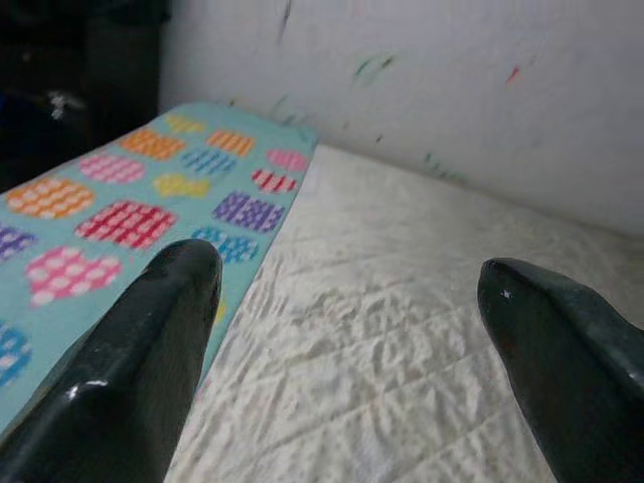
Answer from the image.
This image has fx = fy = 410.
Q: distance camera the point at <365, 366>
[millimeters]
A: 599 millimeters
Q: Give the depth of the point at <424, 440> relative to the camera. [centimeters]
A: 51.8 centimeters
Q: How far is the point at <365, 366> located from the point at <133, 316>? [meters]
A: 0.569 meters
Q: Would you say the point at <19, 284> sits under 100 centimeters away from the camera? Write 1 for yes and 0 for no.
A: 1
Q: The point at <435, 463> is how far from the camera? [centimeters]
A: 49.3 centimeters
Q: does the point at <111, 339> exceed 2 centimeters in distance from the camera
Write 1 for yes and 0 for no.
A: 1
